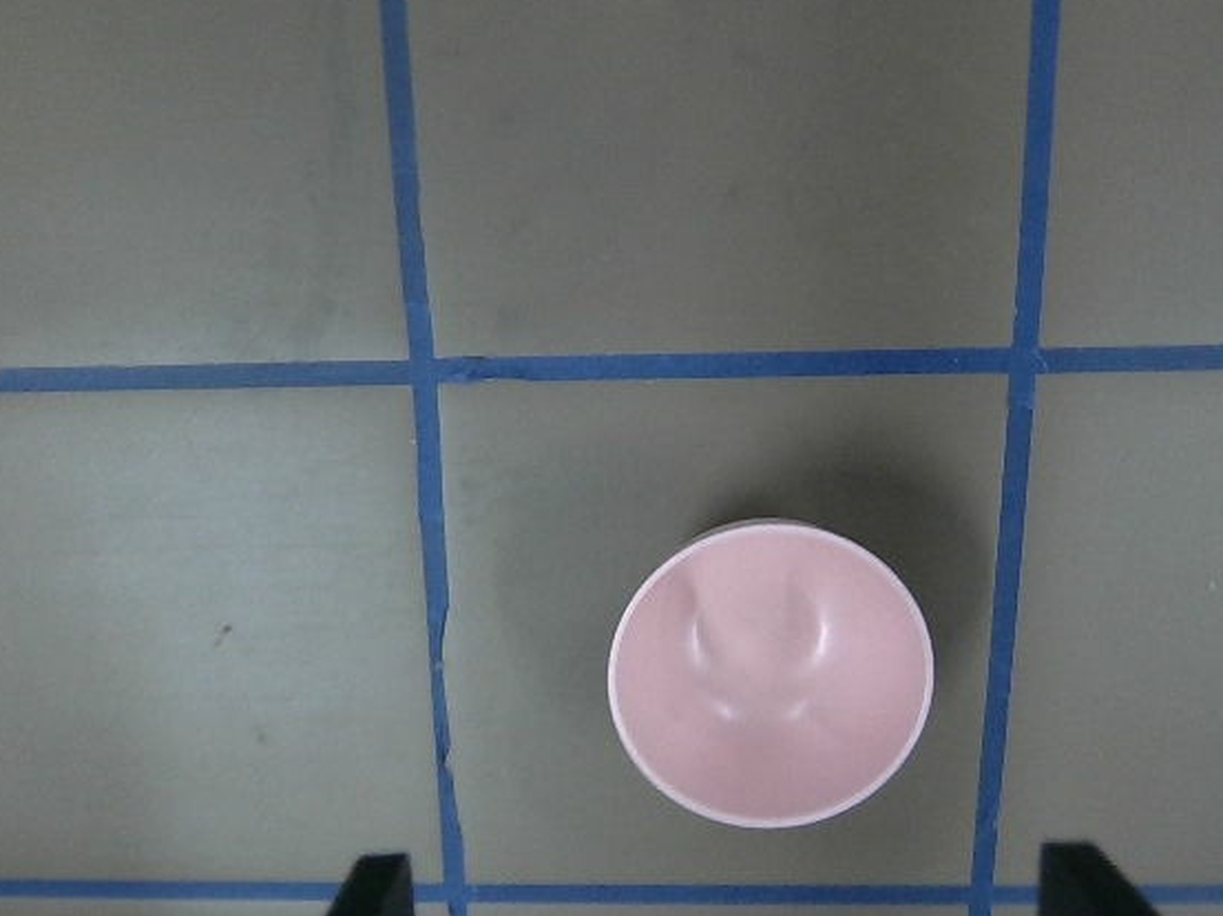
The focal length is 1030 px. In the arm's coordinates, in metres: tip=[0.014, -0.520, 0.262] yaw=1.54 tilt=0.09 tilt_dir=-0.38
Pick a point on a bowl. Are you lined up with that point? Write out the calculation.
Bowl: pixel (775, 653)
Spot straight below the gripper: (699, 541)
Error right in the picture: about 0.031 m
Error up in the picture: about -0.057 m
Picture right, in the arm's axes = (cos(yaw), sin(yaw)) = (cos(1.54), sin(1.54)) = (0.031, 1.000)
Picture up, in the arm's axes = (-sin(yaw), cos(yaw)) = (-1.000, 0.031)
Move = error right * picture right + error up * picture up = 0.031 * (0.031, 1.000) + (-0.057) * (-1.000, 0.031) = (0.058, 0.029) m
Target = tip + move = (0.014, -0.520) + (0.058, 0.029) = (0.072, -0.491) m
Distance to move = sqrt(0.058^2 + 0.029^2) = 0.065 m
Lined up (within 0.02 m)? 0.065 >= 0.02, so no
